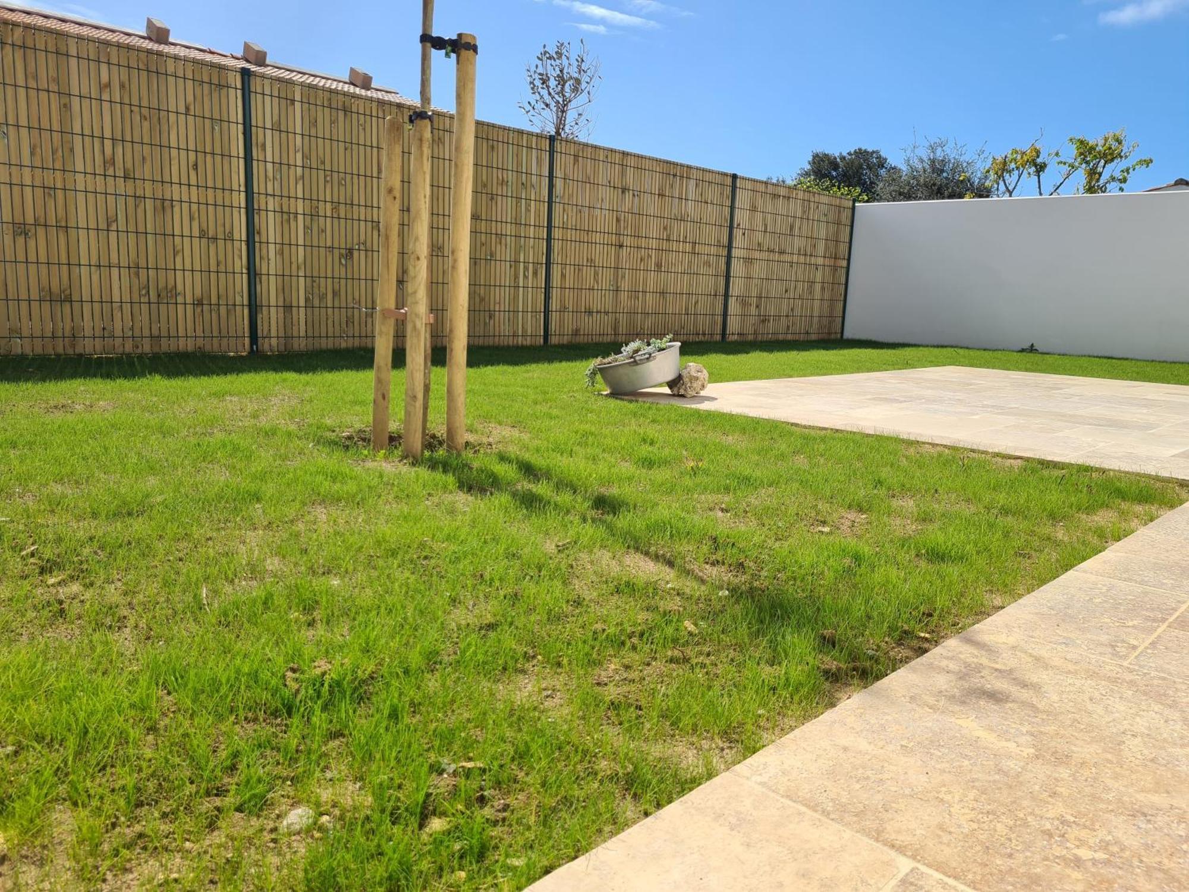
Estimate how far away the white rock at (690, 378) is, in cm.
616.8
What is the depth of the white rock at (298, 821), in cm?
128.4
